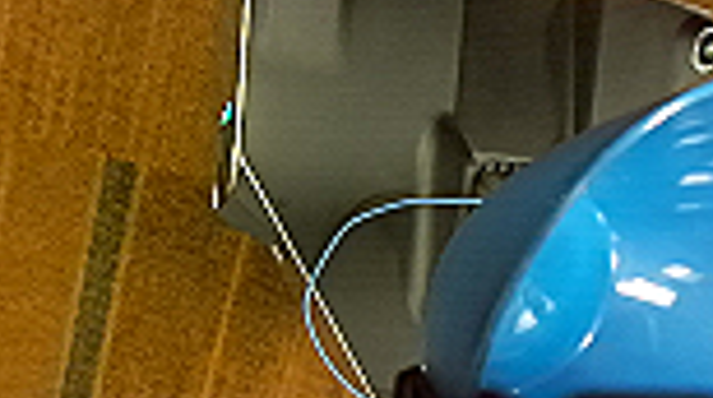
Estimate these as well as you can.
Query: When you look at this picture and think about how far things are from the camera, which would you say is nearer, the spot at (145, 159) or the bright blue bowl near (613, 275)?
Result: The bright blue bowl near (613, 275), by the look of it.
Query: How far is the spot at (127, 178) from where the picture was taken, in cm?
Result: The camera is 65.0 centimetres from the spot at (127, 178).
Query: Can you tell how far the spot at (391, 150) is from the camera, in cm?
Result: About 44.0 centimetres from the camera.
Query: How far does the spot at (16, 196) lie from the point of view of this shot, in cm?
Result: Somewhere near 61.4 centimetres.
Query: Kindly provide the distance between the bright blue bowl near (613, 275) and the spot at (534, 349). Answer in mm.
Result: Estimated: 45 millimetres.
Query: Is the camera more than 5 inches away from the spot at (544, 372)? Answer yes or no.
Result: yes
